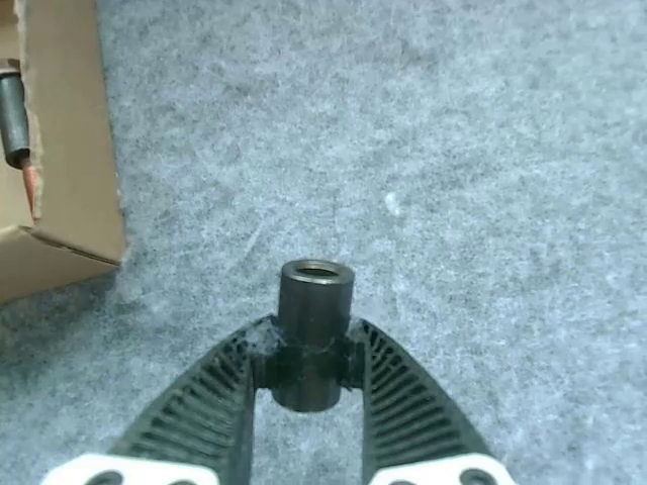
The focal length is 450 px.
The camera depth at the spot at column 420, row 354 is 155 mm.
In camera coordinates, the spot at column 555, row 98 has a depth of 169 mm.
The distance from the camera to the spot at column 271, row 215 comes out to 174 mm.
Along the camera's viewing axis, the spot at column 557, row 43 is 174 mm out.
